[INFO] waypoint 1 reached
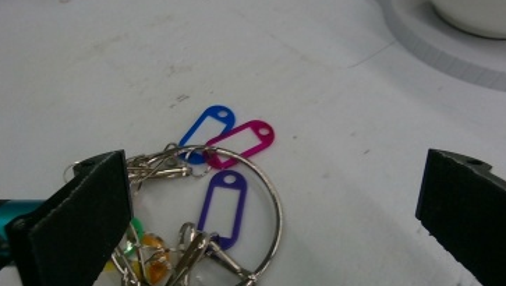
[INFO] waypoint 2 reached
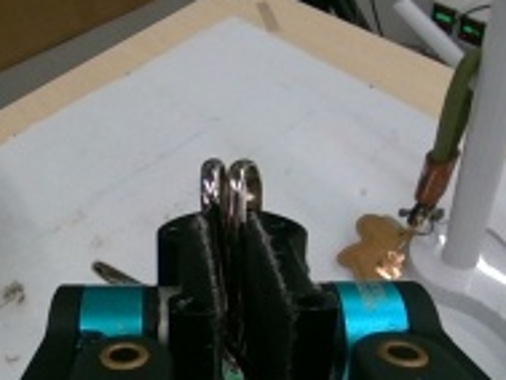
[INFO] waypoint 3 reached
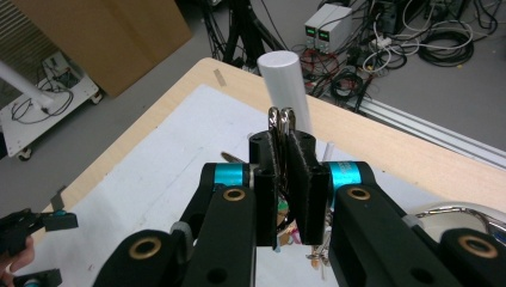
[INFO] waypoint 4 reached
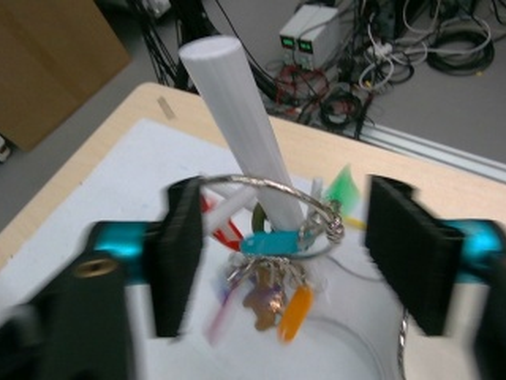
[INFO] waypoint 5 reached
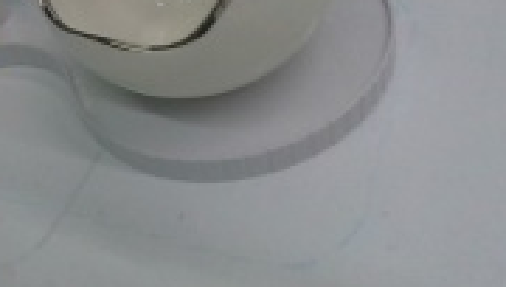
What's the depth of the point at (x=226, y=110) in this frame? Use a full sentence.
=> The camera depth at the point at (x=226, y=110) is 28 centimeters.
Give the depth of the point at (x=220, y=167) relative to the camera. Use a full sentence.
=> By my estimate, the point at (x=220, y=167) is 27 centimeters from the camera.
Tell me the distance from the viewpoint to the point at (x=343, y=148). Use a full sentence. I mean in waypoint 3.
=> The point at (x=343, y=148) has a depth from the camera of 40 centimeters.
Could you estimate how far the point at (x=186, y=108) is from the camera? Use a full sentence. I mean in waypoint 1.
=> The estimated depth of the point at (x=186, y=108) from the camera is 21 centimeters.
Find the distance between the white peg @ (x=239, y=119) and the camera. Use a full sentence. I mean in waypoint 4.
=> Along the camera's viewing axis, the white peg @ (x=239, y=119) is 12 centimeters out.
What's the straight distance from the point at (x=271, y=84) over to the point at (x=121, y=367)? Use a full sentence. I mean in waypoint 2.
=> The point at (x=271, y=84) and the point at (x=121, y=367) sit about 49 centimeters from each other.
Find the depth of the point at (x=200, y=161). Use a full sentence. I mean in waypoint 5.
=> From the lens, the point at (x=200, y=161) is about 27 centimeters away.
